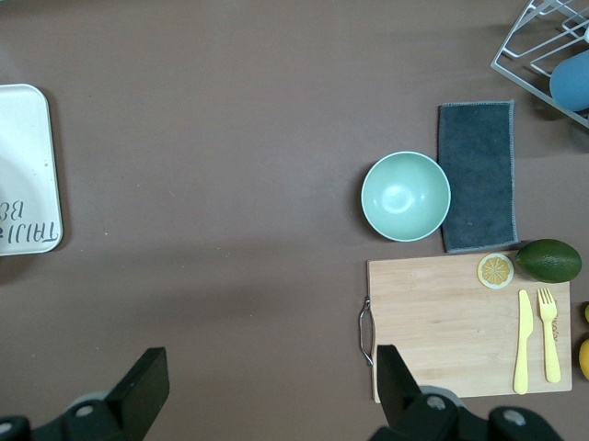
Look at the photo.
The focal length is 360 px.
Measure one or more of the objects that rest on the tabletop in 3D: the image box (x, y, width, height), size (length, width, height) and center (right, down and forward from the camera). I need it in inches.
mint green bowl: [361, 152, 90, 90]; [5.2, 5.0, 1.8]; [6.6, -1.4, 21.8] in

